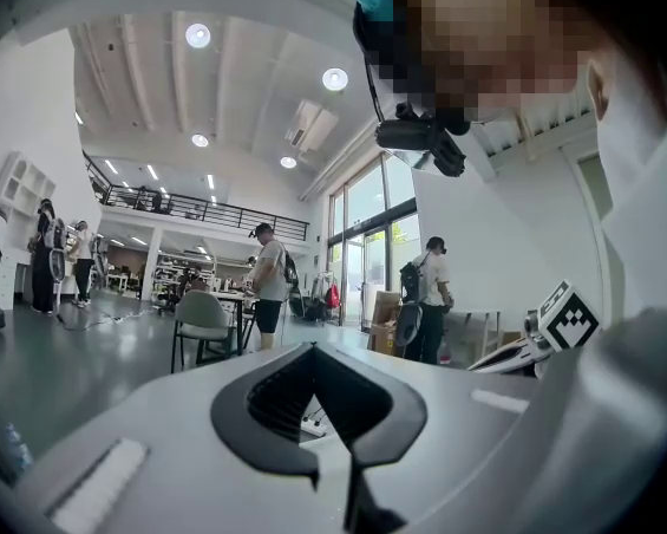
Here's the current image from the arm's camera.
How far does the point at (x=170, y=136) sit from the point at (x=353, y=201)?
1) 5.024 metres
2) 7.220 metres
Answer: 2
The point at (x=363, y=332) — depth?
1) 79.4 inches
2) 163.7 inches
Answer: 2
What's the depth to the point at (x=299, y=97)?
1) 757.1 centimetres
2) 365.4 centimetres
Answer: 2
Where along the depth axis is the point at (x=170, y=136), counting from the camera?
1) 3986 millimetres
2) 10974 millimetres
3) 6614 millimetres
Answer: 1
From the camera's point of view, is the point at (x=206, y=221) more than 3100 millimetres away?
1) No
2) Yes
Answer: 2
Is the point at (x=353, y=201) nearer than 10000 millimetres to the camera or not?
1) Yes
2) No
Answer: 1
